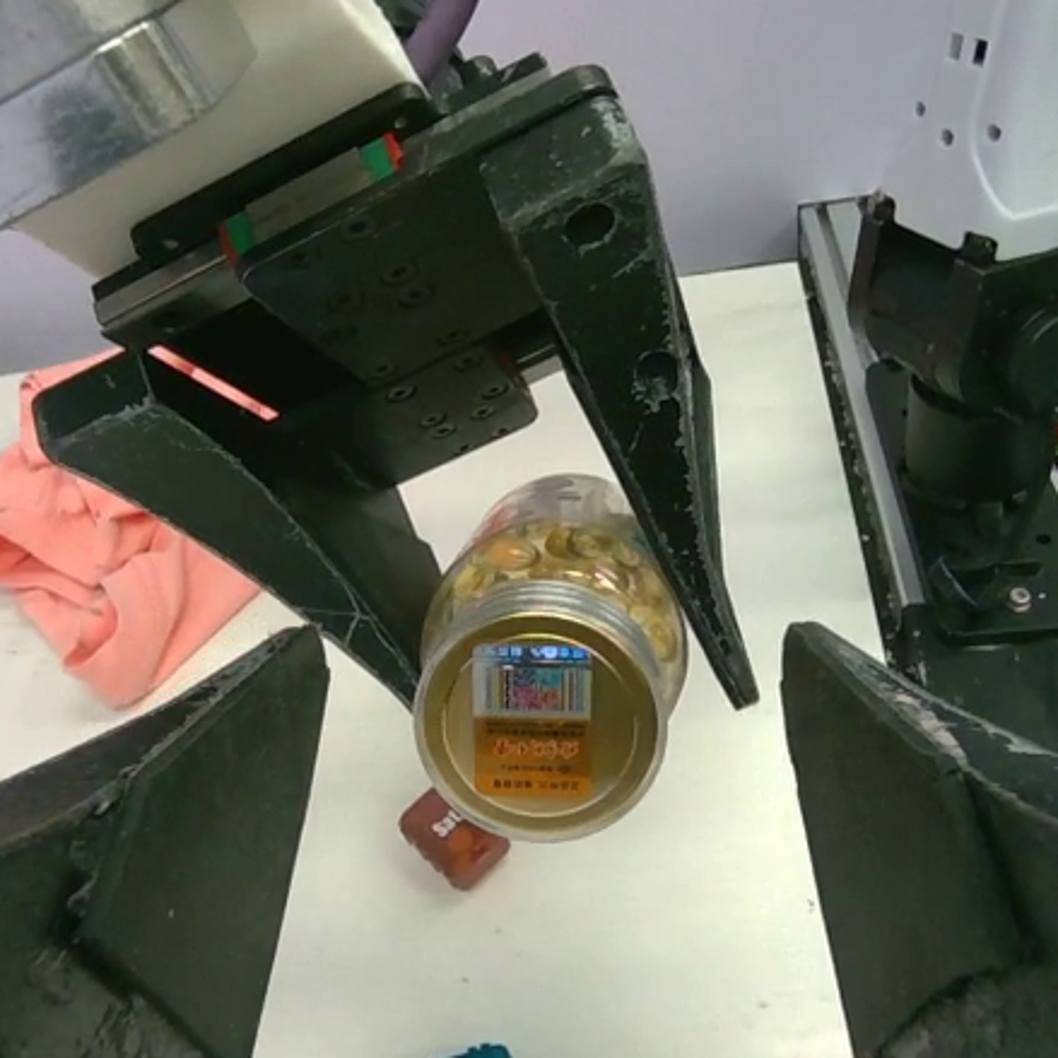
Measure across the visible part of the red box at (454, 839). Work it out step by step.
Real span ≈ 3.9 cm
Endpoints: (415, 804), (489, 870)
Apparent span = sqrt((489 - 415)^2 + (870 - 804)^2) = 99 px
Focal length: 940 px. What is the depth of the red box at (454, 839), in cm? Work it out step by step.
Distance = focal length * real span / apparent span = 940 * 3.9 / 99 = 37.0 cm
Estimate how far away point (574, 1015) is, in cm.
32.8
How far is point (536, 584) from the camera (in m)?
0.150
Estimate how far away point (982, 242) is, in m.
0.337
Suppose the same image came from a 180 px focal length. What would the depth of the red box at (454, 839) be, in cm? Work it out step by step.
Distance = focal length * real span / apparent span = 180 * 3.9 / 99 = 7.1 cm
